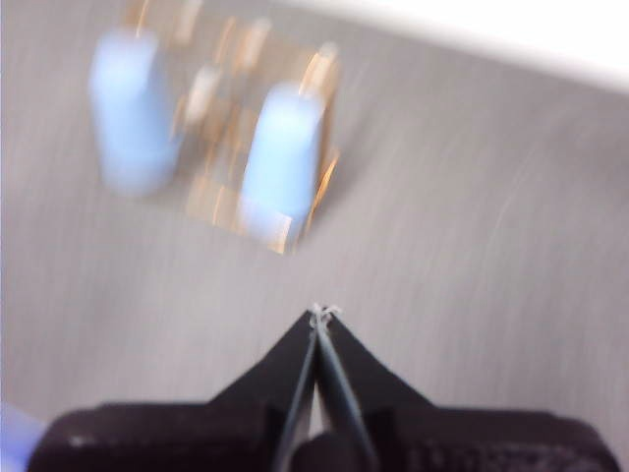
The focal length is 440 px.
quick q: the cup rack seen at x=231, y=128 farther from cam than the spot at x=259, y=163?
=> Yes
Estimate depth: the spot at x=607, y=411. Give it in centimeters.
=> Estimated at 44.5 centimeters.
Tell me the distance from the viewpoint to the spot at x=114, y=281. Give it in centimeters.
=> Approximately 47.5 centimeters.
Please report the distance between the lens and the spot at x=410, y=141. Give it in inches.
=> 25.8 inches or so.
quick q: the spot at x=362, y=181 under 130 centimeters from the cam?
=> Yes
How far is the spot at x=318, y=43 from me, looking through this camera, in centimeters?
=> Somewhere near 77.1 centimeters.
